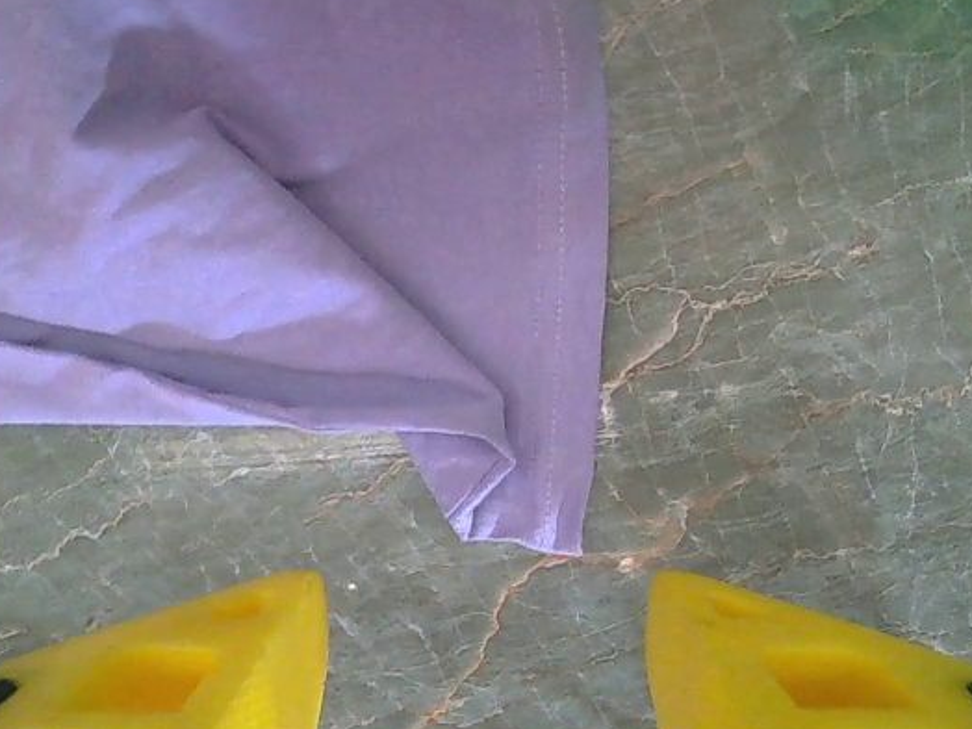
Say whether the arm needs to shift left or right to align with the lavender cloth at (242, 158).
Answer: left
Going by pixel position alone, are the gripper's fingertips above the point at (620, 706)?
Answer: yes
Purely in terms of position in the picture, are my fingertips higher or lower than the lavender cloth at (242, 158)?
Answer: lower
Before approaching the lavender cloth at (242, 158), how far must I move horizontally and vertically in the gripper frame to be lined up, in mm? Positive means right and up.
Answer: (-66, 29)
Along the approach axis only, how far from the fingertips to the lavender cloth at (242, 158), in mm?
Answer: 128
